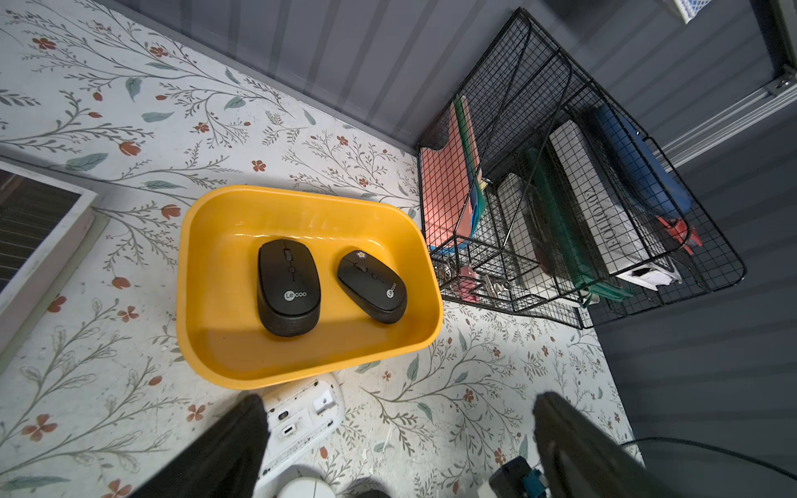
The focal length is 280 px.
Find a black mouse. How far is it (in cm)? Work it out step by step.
Position in the image: (289, 286)
Edges: (289, 239), (289, 336)
Span in pixels = 336 - 239 = 97 px
True span ≈ 9.5 cm
Distance from the camera = focal length · true span / span in pixels = 280 · 9.5 / 97 = 27.4 cm
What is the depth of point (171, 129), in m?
0.31
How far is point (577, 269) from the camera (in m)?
0.44
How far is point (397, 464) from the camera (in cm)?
28.5
